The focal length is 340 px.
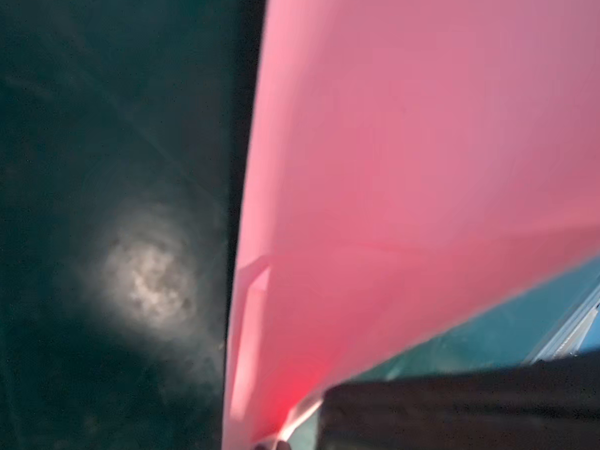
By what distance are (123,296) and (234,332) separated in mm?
25

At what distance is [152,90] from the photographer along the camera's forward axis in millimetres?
45

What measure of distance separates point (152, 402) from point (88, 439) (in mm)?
12

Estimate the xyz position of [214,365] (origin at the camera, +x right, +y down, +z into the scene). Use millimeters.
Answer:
(-19, 28, 69)

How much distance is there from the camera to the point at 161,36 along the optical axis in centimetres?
4.4

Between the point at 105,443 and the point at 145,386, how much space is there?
0.013 m

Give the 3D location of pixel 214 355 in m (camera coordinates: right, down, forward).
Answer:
(-0.018, 0.026, 0.068)

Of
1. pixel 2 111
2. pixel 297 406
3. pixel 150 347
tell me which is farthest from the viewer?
pixel 297 406

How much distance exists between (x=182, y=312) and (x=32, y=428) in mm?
29

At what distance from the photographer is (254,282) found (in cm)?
6.8

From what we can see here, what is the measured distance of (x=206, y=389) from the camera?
2.76 inches

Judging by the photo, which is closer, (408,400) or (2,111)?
(2,111)

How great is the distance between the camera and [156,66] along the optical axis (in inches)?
1.77

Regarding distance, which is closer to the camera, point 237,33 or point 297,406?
point 237,33

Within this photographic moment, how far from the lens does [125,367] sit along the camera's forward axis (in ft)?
0.183

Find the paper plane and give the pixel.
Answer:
(472, 142)

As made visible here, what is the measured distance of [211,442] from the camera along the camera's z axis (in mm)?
77

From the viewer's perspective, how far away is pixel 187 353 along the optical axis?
6.4 cm
